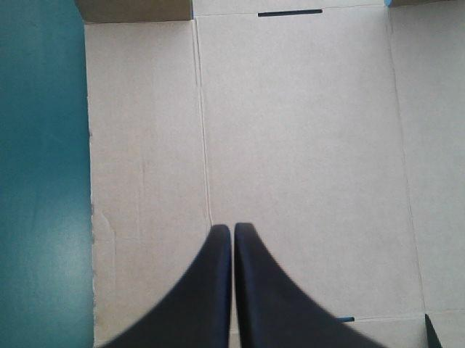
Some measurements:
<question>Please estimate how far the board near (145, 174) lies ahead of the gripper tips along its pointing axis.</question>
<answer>about 196 mm</answer>
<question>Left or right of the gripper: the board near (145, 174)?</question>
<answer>left</answer>
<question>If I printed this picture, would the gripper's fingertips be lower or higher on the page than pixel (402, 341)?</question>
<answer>higher</answer>
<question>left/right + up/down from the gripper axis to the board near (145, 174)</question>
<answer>left 76 mm / down 58 mm</answer>
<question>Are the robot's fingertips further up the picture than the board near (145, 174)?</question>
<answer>no</answer>
